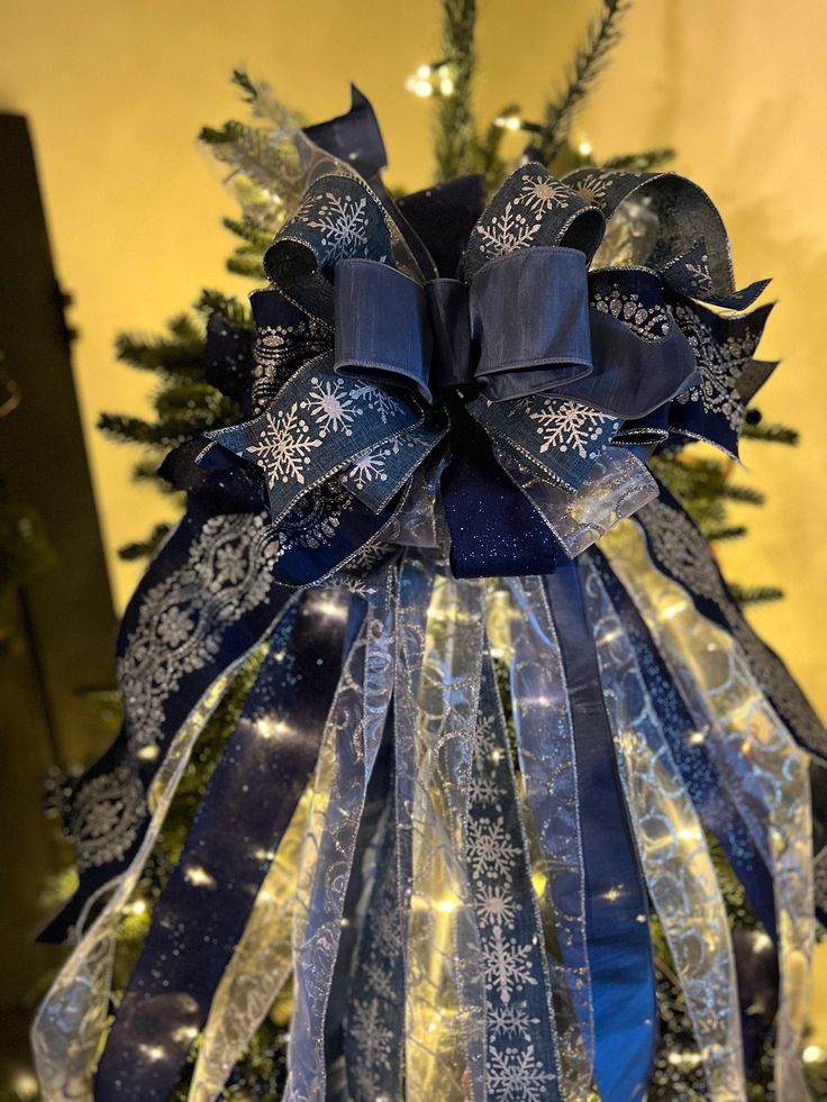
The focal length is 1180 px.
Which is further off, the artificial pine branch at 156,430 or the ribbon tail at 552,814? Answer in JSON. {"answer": "artificial pine branch"}
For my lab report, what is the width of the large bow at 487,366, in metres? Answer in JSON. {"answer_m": 0.345}
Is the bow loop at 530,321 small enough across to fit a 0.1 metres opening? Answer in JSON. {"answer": true}
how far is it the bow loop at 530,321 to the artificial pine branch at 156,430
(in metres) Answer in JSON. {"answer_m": 0.393}
